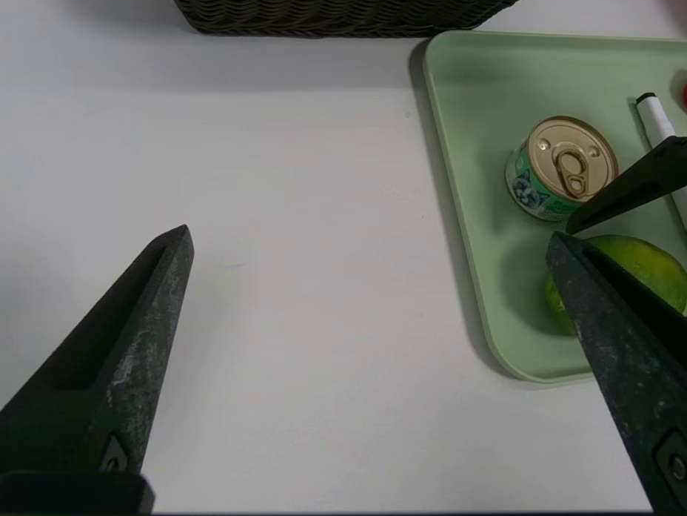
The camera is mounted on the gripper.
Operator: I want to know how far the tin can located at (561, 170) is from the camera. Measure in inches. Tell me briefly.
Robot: That's 12.4 in.
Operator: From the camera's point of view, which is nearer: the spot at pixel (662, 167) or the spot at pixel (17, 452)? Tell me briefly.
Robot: The spot at pixel (17, 452) is in front.
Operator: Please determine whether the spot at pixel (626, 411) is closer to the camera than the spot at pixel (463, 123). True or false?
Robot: true
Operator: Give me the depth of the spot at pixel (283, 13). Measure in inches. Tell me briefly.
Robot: I'd say 12.7 in.
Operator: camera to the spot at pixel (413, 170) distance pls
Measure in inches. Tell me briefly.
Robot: About 13.2 in from the camera.
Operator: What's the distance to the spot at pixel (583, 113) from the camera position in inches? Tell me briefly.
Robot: 15.2 in, roughly.
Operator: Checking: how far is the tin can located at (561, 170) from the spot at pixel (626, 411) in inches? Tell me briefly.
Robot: The distance is about 10.0 in.
